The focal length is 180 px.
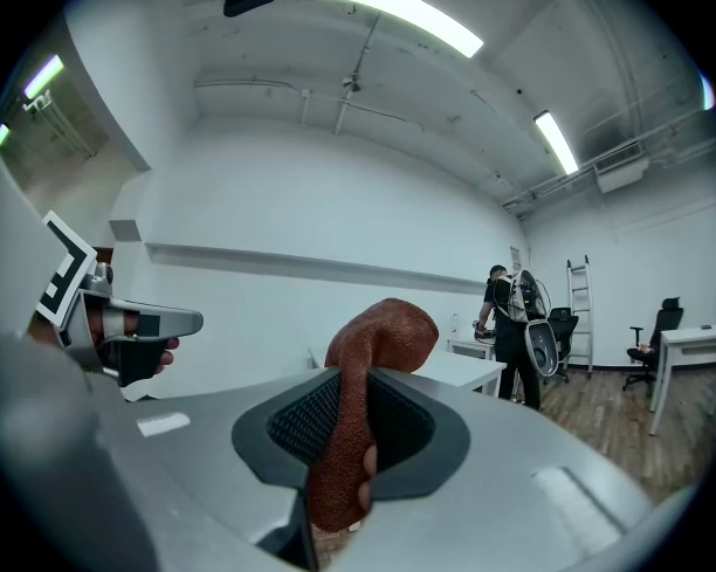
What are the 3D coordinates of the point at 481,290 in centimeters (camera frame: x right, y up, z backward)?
(168.1, -6.7, -211.8)

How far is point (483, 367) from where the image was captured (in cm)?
78.3

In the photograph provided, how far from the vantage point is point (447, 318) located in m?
1.865

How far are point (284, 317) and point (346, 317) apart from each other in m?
0.517

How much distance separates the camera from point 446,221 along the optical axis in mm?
1910

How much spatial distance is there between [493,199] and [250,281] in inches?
144.20

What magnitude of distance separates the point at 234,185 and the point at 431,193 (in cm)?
209.2

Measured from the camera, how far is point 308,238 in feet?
4.553

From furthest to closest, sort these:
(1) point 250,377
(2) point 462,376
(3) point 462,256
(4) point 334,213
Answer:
(3) point 462,256 > (4) point 334,213 > (1) point 250,377 > (2) point 462,376

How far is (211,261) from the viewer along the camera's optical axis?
1.210 metres

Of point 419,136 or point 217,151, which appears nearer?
point 217,151

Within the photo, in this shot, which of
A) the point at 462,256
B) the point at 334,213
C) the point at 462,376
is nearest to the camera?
the point at 462,376

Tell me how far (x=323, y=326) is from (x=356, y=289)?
43.7cm

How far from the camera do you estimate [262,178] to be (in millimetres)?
1333

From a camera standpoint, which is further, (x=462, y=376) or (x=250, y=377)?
(x=250, y=377)

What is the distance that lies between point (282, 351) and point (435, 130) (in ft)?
9.012

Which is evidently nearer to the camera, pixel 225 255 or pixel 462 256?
pixel 225 255

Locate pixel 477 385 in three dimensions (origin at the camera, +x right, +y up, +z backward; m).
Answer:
(0.563, -0.471, -0.674)

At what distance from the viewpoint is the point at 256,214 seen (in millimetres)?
1286

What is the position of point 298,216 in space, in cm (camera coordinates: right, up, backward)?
(-49.7, 57.9, -139.0)

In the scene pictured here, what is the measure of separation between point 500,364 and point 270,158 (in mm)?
2409

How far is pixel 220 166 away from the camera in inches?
47.89

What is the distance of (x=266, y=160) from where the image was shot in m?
1.357
